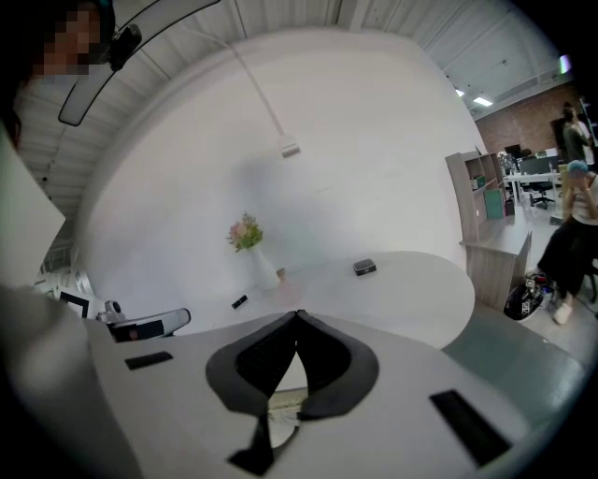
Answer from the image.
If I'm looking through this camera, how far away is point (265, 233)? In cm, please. 66.2
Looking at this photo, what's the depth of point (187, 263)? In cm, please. 67.8
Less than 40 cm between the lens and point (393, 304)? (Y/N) Y
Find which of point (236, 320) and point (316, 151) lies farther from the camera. point (316, 151)
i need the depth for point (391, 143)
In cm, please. 59.8
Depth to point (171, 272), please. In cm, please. 68.5
